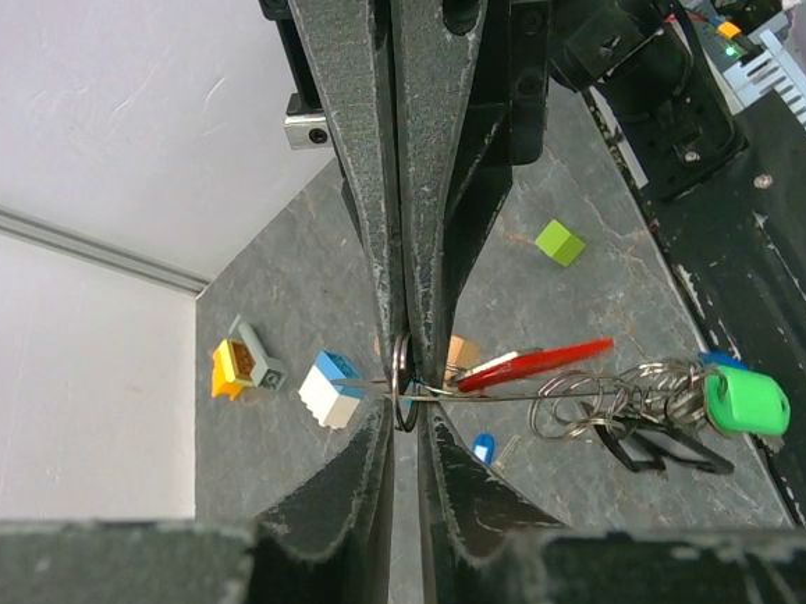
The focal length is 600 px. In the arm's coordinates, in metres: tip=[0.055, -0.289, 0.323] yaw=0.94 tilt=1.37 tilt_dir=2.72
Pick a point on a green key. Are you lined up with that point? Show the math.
Green key: at (748, 407)
Where the gripper would land if lowered straight down: (786, 508)
Offset right in the picture ≈ 0.047 m (measured parallel to the ground, though from here the point appears left of the landing spot)
Offset up in the picture ≈ 0.012 m
Picture right, in the arm's axes = (cos(yaw), sin(yaw)) = (cos(0.94), sin(0.94)) = (0.590, 0.808)
Picture up, in the arm's axes = (-sin(yaw), cos(yaw)) = (-0.808, 0.590)
Move = offset right · picture right + offset up · picture up = 0.047 · (0.590, 0.808) + 0.012 · (-0.808, 0.590) = (0.018, 0.045) m
New position = tip + move = (0.055, -0.289) + (0.018, 0.045) = (0.073, -0.244) m
Distance to move = √(0.018² + 0.045²) = 0.048 m
Lined up (within 0.02 m)? 0.048 ≥ 0.02, so no
